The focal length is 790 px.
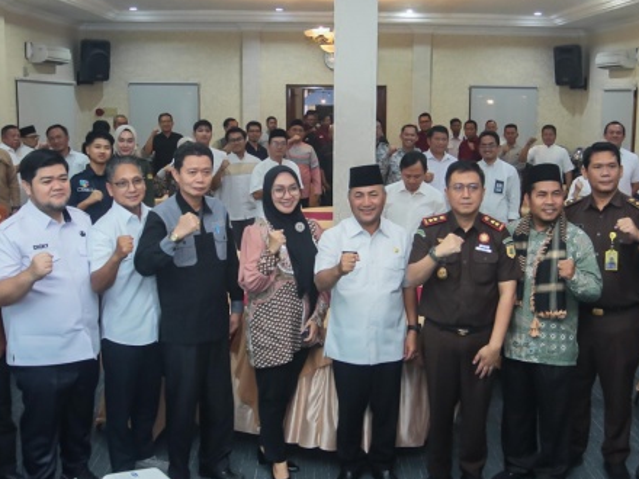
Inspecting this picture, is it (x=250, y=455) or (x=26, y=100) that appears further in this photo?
(x=26, y=100)

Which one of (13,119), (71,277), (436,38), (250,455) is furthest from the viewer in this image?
(436,38)

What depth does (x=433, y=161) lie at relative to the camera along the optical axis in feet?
22.2

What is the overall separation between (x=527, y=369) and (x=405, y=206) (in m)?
1.90

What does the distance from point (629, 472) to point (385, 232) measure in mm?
1752

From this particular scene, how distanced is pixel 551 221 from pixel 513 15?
9.71 m

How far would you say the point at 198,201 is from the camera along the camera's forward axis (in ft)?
11.3

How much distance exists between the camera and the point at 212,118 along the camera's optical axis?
44.4ft

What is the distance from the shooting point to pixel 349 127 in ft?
19.7

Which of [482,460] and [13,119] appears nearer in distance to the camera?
[482,460]

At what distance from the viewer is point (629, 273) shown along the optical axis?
349 centimetres

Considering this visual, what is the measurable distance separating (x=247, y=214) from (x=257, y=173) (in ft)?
1.56

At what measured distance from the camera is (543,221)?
11.3 feet

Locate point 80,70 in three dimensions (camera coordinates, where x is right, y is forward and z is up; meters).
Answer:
(-3.82, 12.84, 2.71)

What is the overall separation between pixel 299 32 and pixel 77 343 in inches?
423

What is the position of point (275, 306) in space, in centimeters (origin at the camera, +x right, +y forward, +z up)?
(-20, 357, -31)

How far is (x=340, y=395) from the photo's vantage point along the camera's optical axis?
3607 mm

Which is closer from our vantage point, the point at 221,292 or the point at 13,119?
the point at 221,292

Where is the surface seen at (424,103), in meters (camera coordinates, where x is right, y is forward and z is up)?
(1.79, 13.35, 2.31)

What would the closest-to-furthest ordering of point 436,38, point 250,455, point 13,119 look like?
point 250,455
point 13,119
point 436,38

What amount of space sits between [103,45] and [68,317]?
34.3 feet

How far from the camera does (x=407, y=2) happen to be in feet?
36.2

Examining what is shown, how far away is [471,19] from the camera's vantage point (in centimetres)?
1260
